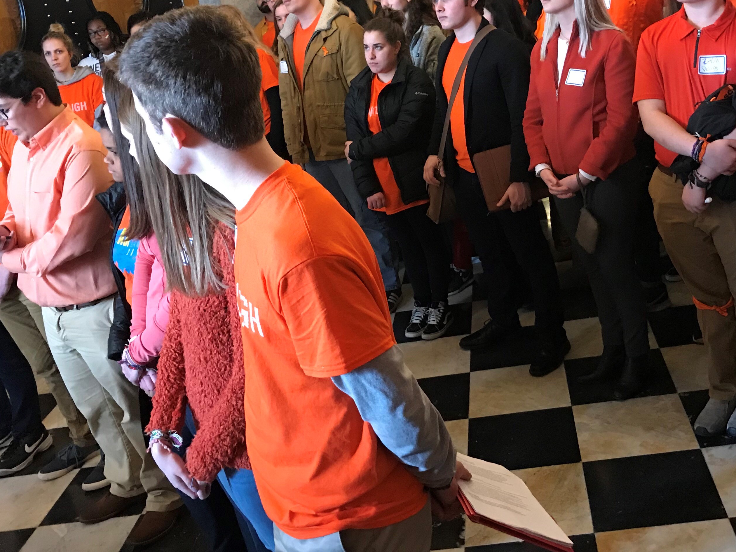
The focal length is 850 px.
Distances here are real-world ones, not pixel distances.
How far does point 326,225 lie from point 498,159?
2.12 metres

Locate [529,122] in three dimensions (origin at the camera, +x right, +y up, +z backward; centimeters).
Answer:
(59, 56, -304)

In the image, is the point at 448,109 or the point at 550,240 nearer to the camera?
the point at 448,109

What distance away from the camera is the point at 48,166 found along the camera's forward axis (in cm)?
266

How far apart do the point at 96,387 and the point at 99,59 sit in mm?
3466

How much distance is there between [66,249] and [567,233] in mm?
1783

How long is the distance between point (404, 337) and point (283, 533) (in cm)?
254

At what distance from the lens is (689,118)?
2437mm

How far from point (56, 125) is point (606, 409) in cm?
208

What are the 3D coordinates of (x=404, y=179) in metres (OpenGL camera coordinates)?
(0.16, 0.43, -3.73)

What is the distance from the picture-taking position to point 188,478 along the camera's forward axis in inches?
66.2

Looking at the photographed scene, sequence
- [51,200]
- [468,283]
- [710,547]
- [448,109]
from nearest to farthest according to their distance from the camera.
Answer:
[710,547] < [51,200] < [448,109] < [468,283]

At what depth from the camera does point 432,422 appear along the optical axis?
4.41 ft

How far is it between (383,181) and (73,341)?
62.3 inches

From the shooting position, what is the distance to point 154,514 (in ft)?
9.50

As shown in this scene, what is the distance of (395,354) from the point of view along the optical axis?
1.30m

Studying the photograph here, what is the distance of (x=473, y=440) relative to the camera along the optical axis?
118 inches

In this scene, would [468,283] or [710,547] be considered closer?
[710,547]

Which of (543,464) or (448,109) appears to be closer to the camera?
(543,464)

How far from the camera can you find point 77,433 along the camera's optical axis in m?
3.52

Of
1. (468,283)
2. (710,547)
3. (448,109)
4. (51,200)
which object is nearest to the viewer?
(710,547)

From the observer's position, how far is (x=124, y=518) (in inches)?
120

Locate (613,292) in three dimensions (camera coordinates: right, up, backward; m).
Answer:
(0.87, -0.06, -2.95)
